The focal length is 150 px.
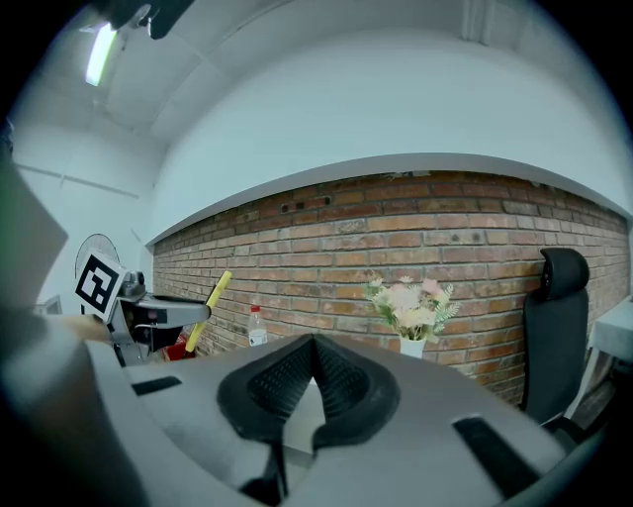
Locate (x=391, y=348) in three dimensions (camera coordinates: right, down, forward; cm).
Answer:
(24.6, 29.9, 42.8)

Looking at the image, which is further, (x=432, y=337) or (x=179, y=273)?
(x=179, y=273)

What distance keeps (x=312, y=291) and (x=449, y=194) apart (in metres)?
0.599

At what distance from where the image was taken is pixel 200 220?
83.3 centimetres

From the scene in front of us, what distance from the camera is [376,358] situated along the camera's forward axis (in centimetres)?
7.0

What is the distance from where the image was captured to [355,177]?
0.514m

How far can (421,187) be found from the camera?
425 mm

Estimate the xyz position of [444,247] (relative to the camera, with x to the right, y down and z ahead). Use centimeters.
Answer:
(40.3, -3.6, 39.1)

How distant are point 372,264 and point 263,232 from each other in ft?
1.586

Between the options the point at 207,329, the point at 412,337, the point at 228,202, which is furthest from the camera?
the point at 207,329

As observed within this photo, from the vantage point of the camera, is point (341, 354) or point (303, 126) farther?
point (303, 126)

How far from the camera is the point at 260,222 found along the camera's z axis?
0.668 metres

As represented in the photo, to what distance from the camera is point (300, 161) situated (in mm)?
451

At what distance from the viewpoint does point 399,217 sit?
1.485 feet

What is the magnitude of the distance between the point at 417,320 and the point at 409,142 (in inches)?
18.21

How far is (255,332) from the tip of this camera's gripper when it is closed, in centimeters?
45.1

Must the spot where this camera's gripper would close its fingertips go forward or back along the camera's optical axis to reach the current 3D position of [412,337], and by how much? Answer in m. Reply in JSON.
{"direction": "forward", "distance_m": 0.150}

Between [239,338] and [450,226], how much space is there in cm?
102.3

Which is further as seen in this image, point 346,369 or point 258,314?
point 258,314

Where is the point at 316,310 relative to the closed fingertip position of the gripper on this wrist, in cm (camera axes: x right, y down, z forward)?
(0.2, 13.9, 43.1)

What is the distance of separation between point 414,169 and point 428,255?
28.2 cm

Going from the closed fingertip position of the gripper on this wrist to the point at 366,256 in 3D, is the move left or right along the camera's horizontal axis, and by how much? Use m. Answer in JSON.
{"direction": "right", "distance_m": 0.171}

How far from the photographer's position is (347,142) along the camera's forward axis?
39.4 cm

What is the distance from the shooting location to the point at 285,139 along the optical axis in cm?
48.6

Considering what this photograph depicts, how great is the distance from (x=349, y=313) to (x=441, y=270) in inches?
13.08

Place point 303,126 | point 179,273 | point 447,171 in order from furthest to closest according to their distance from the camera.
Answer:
point 179,273 > point 303,126 > point 447,171

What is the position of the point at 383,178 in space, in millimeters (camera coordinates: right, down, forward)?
(237, -286, 476)
